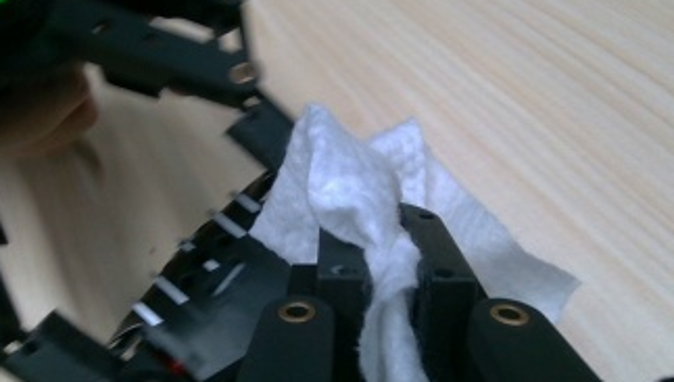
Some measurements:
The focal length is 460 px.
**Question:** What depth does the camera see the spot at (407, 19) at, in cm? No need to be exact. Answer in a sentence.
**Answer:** The depth of the spot at (407, 19) is 23 cm.

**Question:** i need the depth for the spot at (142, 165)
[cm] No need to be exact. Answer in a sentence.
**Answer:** The camera is separated from the spot at (142, 165) by 19 cm.

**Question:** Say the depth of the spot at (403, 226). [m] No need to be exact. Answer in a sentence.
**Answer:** In this image, the depth of the spot at (403, 226) is roughly 0.09 m.

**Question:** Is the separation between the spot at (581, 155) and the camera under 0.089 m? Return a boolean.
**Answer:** False

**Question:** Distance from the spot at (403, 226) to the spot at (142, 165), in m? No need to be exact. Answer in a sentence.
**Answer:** Between the spot at (142, 165) and the spot at (403, 226), the distance is 0.13 m.

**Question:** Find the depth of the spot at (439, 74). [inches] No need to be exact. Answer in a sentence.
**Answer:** Along the camera's viewing axis, the spot at (439, 74) is 8 in out.

